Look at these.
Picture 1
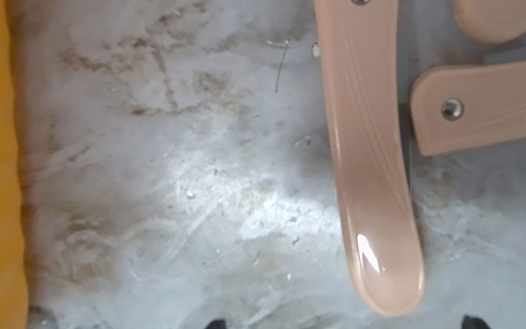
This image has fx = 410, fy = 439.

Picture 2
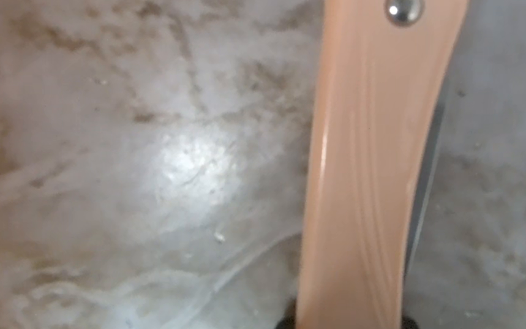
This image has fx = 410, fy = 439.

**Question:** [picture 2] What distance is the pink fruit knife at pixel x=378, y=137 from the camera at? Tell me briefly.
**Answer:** Around 6.6 cm.

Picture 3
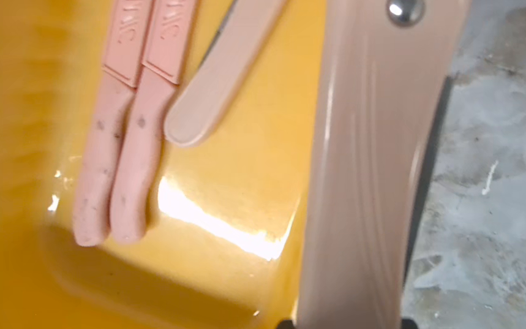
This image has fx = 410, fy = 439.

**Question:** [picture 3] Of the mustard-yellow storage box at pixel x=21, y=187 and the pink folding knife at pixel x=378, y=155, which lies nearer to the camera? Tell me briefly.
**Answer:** The pink folding knife is in front.

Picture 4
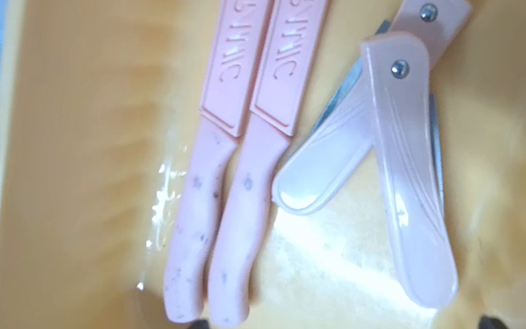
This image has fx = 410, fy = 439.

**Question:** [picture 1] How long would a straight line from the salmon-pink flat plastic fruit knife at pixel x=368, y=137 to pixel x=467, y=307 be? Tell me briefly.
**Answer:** It's about 6.6 cm.

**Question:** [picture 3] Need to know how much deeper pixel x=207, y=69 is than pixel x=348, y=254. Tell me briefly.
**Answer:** Around 13.1 cm deeper.

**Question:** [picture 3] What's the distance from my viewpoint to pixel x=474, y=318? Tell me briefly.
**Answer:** That's 21.7 cm.

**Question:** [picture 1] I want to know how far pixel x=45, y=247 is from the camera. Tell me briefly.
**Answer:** Roughly 15.9 cm from the viewpoint.

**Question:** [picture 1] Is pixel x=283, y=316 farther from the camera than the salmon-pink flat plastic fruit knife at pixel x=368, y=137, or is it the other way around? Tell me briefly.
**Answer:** Pixel x=283, y=316 is the more distant one.

